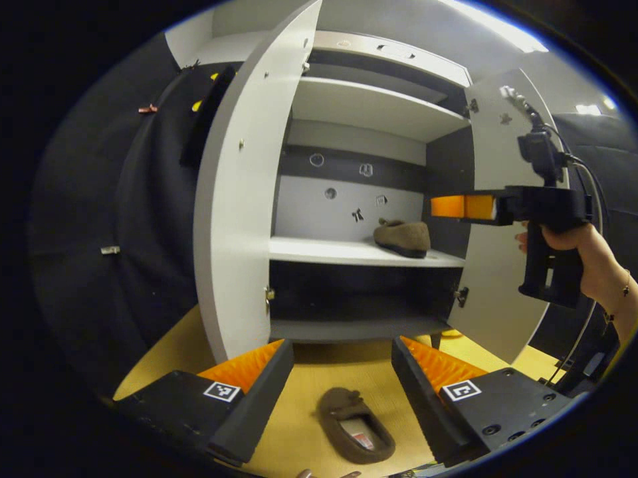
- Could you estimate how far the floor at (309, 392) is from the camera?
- Its depth is about 33.3 centimetres.
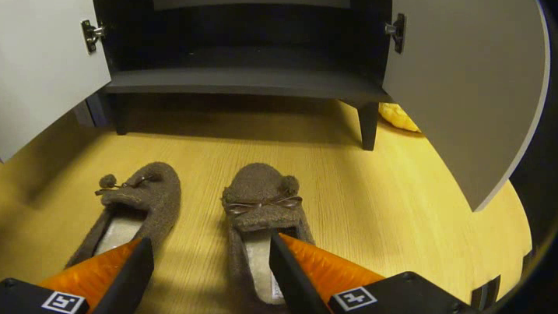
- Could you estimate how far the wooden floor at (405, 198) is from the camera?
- Its depth is about 33.8 centimetres.
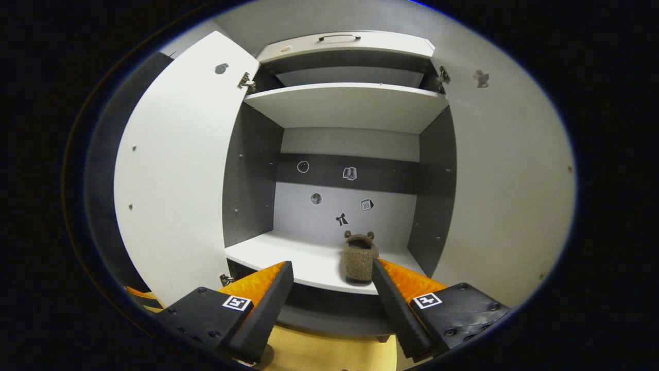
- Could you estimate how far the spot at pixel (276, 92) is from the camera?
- Its depth is about 31.5 centimetres.
